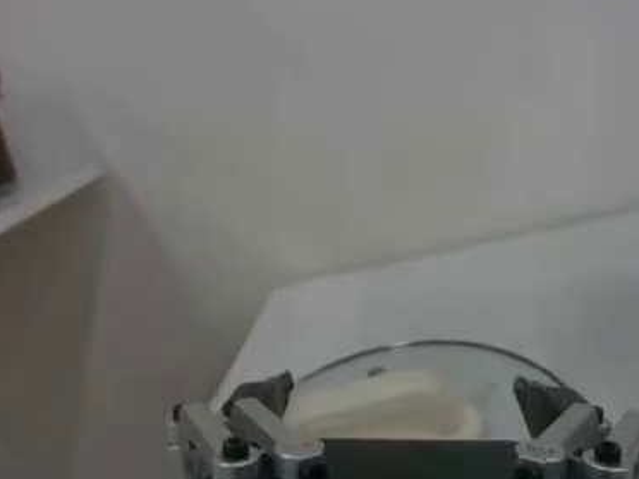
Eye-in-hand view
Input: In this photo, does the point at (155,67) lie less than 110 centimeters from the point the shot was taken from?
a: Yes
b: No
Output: a
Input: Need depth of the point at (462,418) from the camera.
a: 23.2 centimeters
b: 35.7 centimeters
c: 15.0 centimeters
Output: b
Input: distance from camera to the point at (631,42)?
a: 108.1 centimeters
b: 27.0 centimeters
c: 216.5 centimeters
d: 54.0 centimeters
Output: d
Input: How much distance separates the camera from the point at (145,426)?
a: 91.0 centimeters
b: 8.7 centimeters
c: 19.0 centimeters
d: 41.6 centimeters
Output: a
